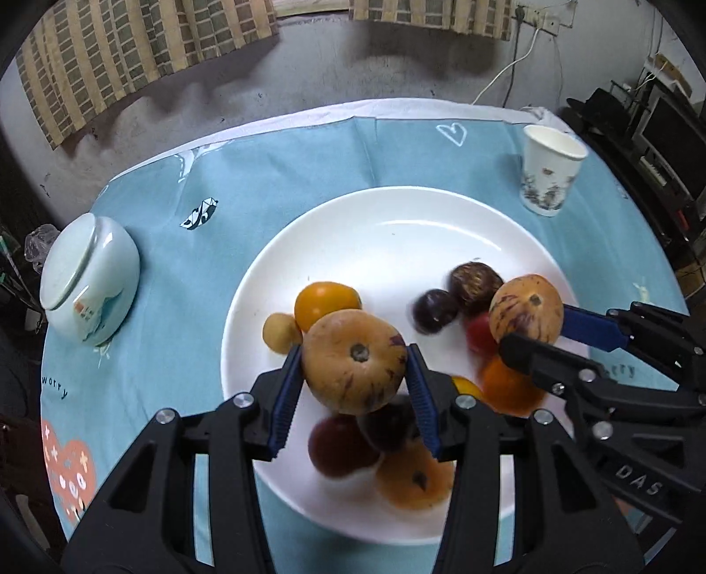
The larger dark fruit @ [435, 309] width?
0.031 m
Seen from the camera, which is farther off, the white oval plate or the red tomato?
The white oval plate
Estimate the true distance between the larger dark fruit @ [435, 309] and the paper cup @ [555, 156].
0.185 m
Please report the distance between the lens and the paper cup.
0.175 m
